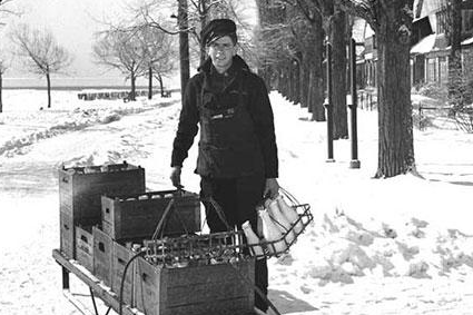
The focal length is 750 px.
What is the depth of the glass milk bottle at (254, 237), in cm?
458.6
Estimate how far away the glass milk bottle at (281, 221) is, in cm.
471.9
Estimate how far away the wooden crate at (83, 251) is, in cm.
549.6
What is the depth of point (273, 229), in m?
4.680
